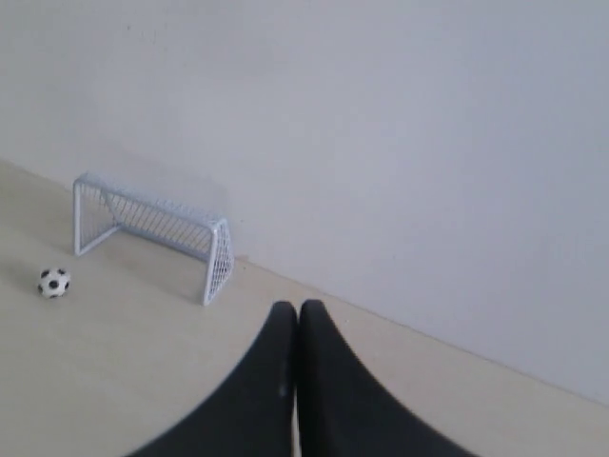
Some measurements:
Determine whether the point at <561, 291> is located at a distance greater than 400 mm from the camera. Yes.
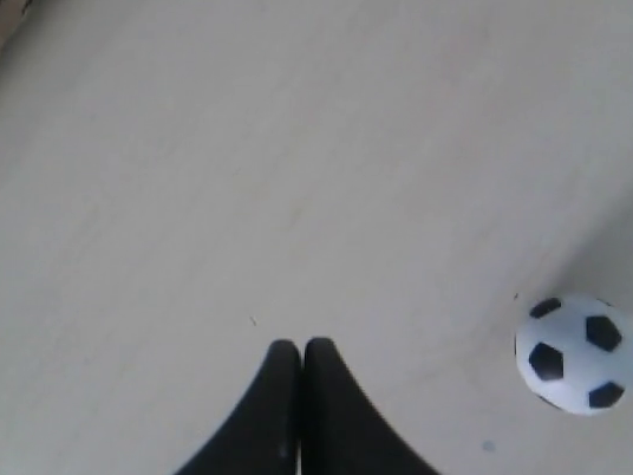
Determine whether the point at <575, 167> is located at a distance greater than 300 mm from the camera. No.
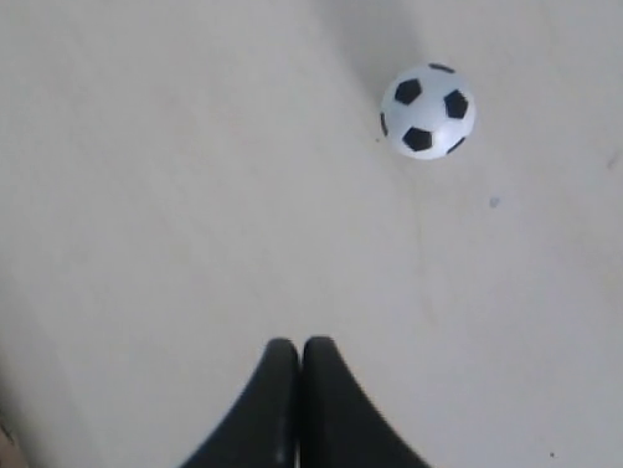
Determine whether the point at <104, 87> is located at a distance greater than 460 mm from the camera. No.
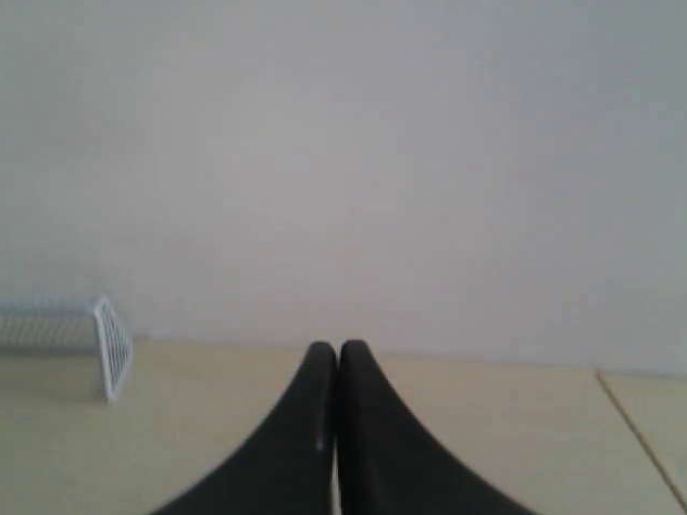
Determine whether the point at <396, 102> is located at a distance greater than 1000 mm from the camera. No.
